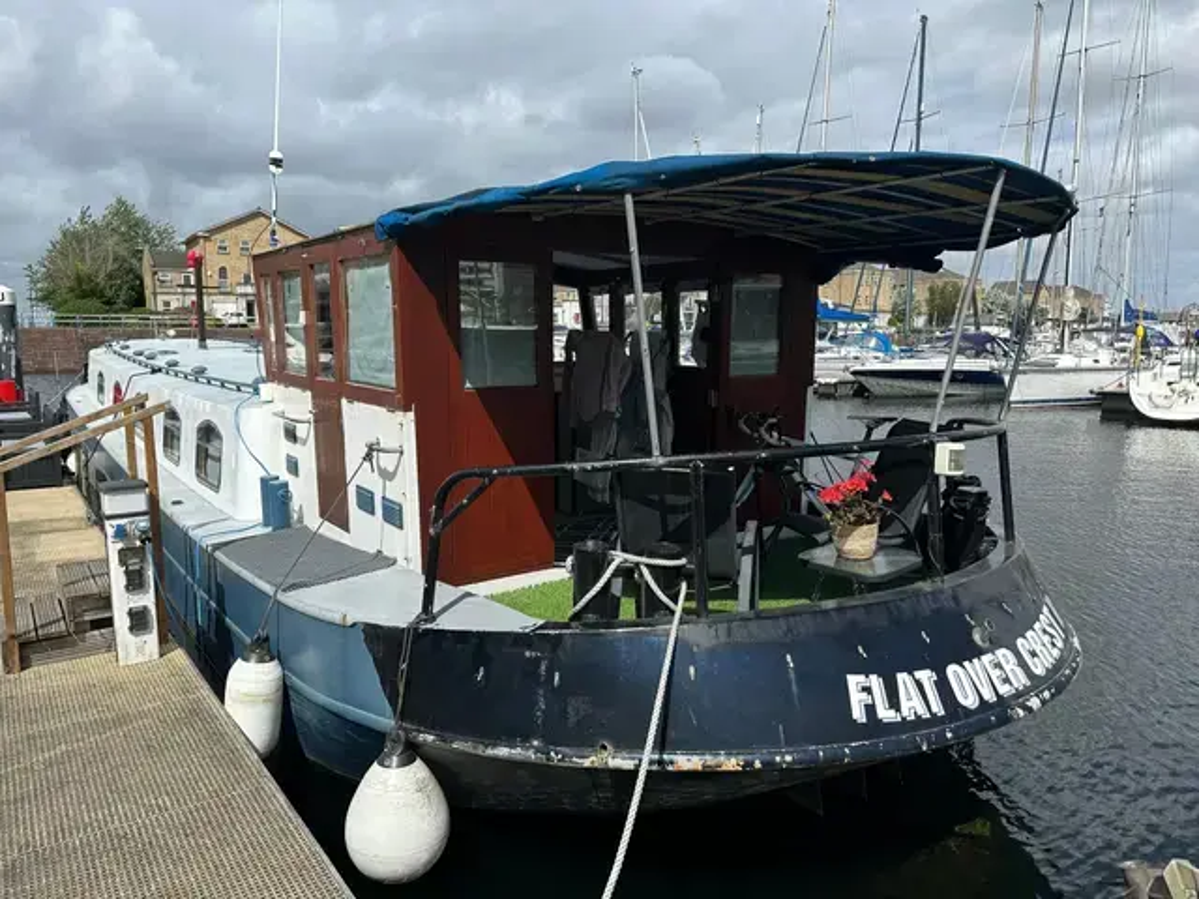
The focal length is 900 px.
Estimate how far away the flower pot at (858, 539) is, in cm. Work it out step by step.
Opposite edges: (833, 539), (878, 539)
Physical span ~ 23.4 cm
Span in pixels = 878 - 833 = 45 px
Distance = focal length * physical span / span in pixels = 900 * 23.4 / 45 = 468.0 cm
